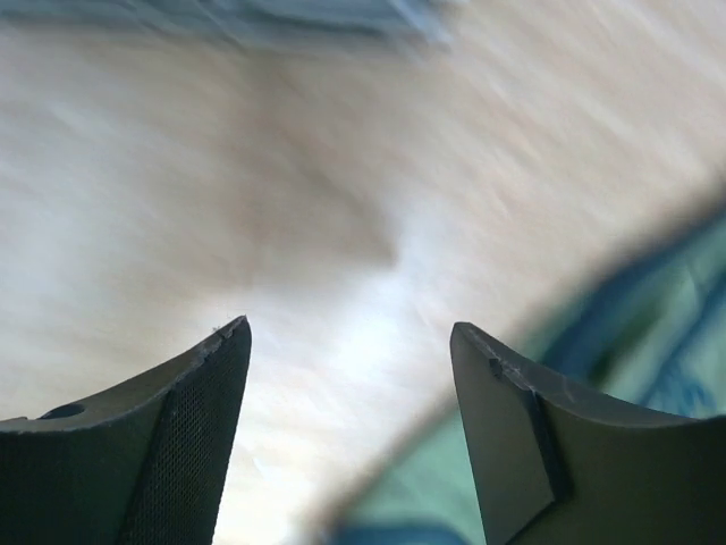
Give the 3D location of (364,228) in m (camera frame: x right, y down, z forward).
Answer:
(0.000, -0.017, 0.165)

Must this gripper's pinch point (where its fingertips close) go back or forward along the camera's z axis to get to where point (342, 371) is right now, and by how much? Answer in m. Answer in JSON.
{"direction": "forward", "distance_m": 0.038}

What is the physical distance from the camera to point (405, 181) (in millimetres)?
162

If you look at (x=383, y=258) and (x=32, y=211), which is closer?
(x=32, y=211)

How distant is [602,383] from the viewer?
206 millimetres

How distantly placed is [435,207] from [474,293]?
0.04 meters

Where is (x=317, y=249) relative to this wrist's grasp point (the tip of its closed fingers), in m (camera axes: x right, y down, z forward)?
(-0.014, -0.028, 0.015)

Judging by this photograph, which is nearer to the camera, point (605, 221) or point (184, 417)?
point (184, 417)

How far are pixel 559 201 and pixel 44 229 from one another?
0.19 m

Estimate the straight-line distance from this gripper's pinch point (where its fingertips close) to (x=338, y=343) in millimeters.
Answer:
34

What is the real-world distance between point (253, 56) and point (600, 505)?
5.52 inches

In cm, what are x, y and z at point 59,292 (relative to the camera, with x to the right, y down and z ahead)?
(-10.2, 0.6, 14.7)

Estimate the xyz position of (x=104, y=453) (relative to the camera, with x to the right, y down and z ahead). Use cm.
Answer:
(-3.6, 2.5, 6.1)

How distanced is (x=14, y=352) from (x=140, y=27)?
0.12 meters

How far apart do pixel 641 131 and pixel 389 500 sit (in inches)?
8.04

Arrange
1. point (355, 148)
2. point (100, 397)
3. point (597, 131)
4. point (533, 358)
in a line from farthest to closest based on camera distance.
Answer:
point (533, 358), point (597, 131), point (355, 148), point (100, 397)

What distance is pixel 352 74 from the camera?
144 mm

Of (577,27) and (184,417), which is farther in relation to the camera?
(577,27)

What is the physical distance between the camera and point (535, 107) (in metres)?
0.16

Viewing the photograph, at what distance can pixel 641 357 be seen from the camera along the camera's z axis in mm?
207

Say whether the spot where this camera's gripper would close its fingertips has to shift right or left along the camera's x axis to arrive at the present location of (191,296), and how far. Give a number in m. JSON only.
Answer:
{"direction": "left", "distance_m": 0.058}

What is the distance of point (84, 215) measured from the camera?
0.14m

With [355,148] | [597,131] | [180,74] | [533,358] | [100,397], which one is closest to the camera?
[100,397]

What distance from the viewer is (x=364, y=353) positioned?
0.612ft

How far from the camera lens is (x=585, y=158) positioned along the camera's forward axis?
0.580 ft

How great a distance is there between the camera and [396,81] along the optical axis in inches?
5.82

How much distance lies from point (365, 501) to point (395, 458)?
1.15 inches
